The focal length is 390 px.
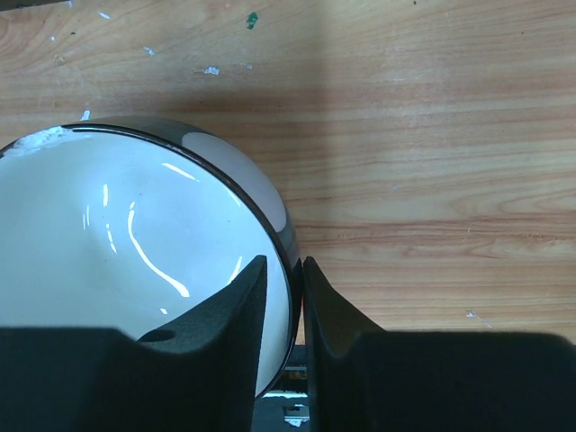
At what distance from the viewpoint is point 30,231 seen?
14.0cm

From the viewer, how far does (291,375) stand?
8.58 inches

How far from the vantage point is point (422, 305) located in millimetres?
189

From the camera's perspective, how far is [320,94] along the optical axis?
6.19 inches

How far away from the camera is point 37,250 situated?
0.144 m

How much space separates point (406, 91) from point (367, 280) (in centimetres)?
8.8

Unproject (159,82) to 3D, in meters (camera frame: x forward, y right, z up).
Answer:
(0.162, -0.053, 0.056)

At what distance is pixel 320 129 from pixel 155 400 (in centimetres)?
13.5

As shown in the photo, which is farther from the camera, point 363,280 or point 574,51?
point 363,280

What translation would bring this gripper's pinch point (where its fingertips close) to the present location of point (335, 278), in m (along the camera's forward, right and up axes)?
(0.039, 0.024, -0.012)

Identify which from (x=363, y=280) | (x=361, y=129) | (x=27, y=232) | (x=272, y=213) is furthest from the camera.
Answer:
(x=363, y=280)

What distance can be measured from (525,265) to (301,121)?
0.401ft

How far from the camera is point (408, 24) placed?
0.473ft

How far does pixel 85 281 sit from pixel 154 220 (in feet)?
0.120

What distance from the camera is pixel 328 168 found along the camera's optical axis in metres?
0.168

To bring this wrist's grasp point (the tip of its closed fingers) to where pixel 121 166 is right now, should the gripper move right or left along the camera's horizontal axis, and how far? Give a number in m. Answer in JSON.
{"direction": "left", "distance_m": 0.060}

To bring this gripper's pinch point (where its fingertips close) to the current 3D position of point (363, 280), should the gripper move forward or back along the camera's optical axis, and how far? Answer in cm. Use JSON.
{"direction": "forward", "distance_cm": 3.8}

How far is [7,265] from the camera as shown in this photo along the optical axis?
0.139 m

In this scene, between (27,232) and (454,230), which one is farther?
(454,230)

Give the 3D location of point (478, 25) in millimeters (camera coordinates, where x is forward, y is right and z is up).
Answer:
(142, 72, 72)

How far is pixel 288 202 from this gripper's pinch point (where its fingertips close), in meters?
0.037

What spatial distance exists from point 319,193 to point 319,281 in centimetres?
6.6

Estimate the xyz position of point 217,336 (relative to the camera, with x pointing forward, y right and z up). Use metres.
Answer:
(0.072, -0.013, -0.022)

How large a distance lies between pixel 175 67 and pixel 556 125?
0.156 metres

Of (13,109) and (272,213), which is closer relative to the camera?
(272,213)

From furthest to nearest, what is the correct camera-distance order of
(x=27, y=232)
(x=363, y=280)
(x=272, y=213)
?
(x=363, y=280) → (x=27, y=232) → (x=272, y=213)

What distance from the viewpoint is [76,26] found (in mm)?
157
